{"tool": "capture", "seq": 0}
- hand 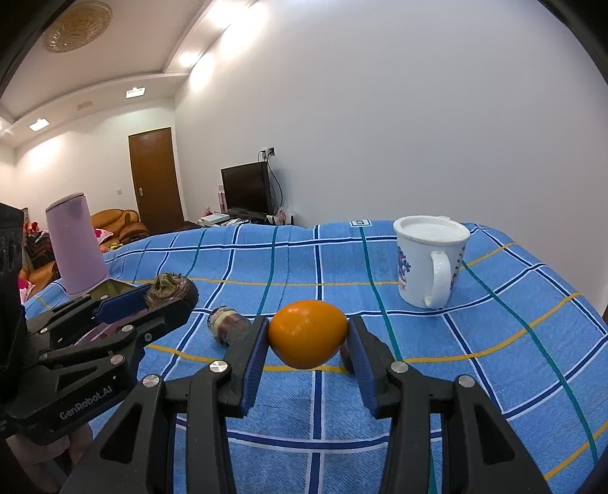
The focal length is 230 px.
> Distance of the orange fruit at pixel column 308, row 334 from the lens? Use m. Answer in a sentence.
That's 0.103 m.
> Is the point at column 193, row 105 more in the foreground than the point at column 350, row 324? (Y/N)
N
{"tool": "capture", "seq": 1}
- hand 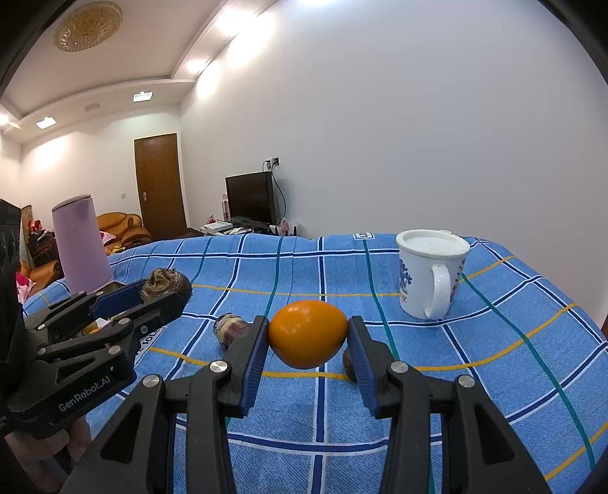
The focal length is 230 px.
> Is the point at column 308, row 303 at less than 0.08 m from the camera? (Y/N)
N
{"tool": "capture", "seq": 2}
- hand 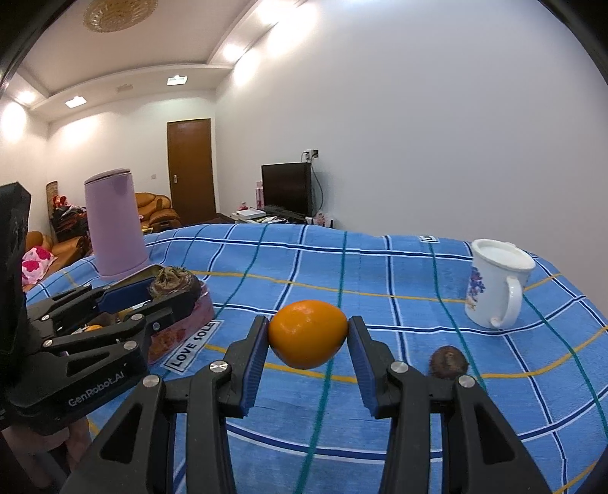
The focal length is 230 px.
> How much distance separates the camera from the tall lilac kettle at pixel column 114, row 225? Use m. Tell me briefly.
Close to 0.348 m.
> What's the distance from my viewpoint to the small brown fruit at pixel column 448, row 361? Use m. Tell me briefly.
Estimated at 0.170 m.
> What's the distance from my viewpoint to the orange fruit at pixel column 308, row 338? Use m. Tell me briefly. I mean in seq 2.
About 0.102 m.
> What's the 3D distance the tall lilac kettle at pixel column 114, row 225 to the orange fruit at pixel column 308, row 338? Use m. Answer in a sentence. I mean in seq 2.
The distance is about 0.474 m.
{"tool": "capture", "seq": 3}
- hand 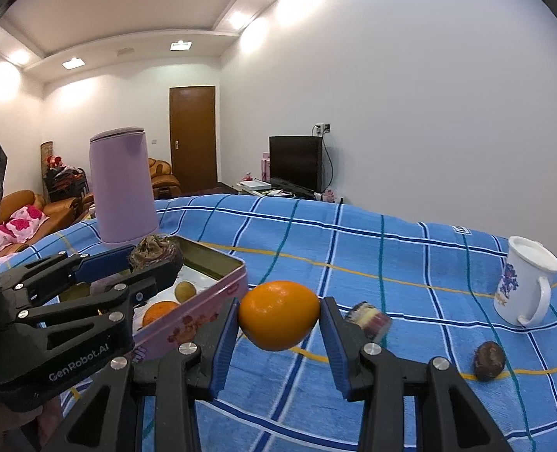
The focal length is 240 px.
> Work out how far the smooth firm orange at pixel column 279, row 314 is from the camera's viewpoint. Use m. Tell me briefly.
About 0.101 m.
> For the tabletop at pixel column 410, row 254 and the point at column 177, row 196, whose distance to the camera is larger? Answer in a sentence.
The farther one is the point at column 177, row 196.
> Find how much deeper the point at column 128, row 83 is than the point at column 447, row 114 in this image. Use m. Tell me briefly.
2.111 m behind.
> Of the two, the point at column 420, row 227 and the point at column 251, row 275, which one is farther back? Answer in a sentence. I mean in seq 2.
The point at column 420, row 227 is farther.
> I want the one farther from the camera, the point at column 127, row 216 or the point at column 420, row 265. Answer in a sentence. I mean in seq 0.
I think the point at column 127, row 216.
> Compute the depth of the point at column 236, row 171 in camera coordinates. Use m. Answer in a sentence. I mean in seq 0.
It's about 1.972 m away.
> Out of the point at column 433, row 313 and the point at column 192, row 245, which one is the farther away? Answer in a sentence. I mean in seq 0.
The more distant is the point at column 192, row 245.
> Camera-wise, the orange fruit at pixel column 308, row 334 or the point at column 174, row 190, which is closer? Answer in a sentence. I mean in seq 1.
Pretty sure it's the orange fruit at pixel column 308, row 334.
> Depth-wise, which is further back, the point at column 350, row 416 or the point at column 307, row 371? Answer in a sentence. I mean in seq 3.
That's the point at column 307, row 371.
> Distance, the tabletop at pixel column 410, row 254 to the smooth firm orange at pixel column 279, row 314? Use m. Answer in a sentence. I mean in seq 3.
That's roughly 0.299 m.
